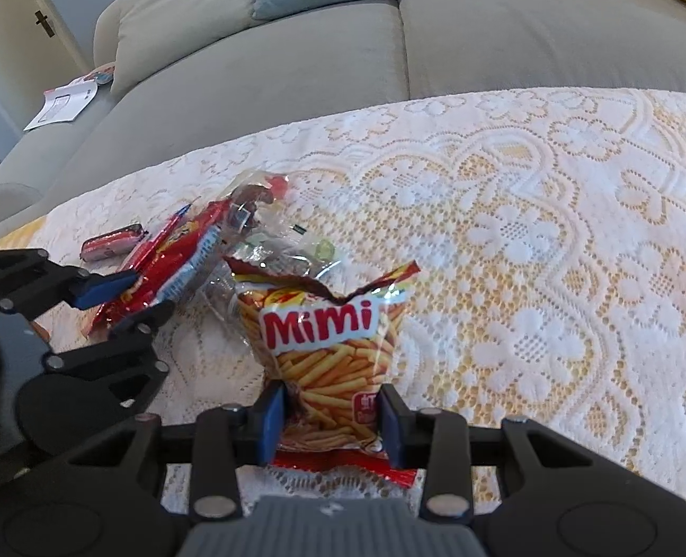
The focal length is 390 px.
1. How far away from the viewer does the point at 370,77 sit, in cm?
Approx. 42.1cm
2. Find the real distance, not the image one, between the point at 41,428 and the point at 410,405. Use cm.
Approx. 15.2cm
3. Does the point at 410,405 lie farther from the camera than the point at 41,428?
Yes
